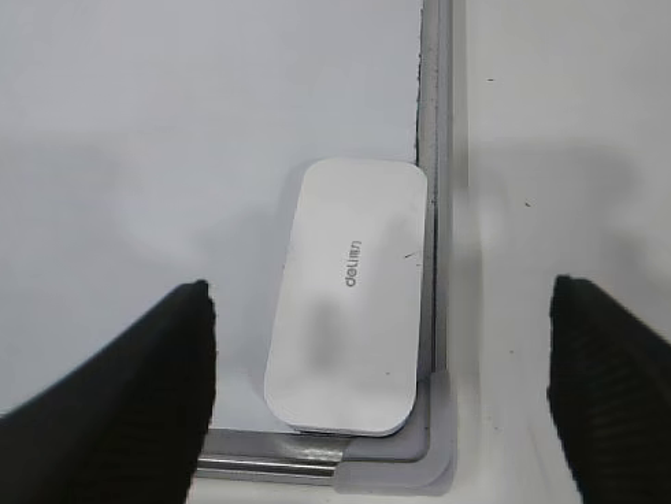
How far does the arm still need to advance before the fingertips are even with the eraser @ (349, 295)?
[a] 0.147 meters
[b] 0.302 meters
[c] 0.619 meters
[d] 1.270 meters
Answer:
a
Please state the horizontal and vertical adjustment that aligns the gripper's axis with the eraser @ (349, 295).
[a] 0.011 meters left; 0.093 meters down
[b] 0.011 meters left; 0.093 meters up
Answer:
a
